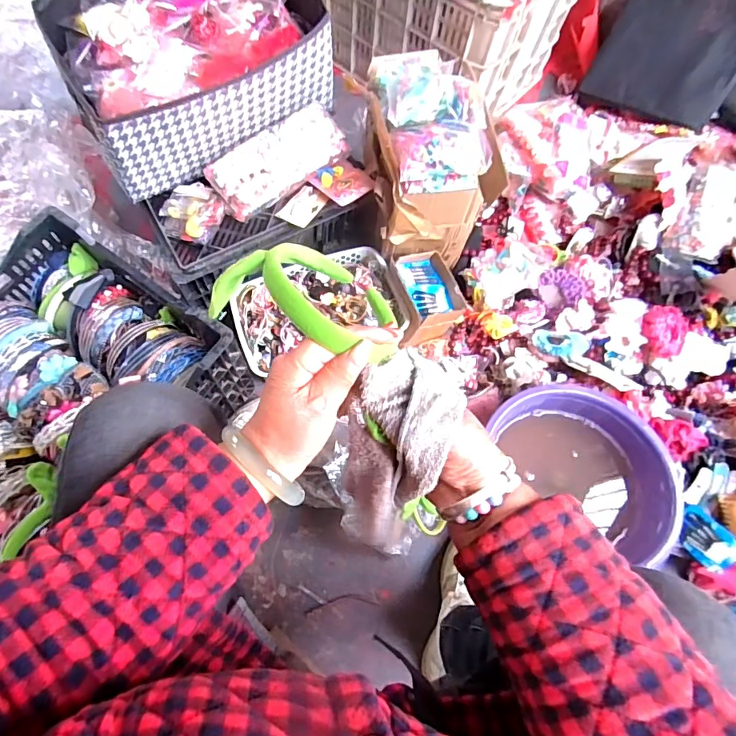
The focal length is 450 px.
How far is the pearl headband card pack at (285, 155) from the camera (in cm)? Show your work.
Endpoints: (221, 197), (336, 124)
Real size ≈ 22.8 cm
Apparent size = √((336 − 221)² + (197 − 124)²) = 136 px
Depth = focal length × real size / apparent size = 450 × 22.8 / 136 = 75.4 cm
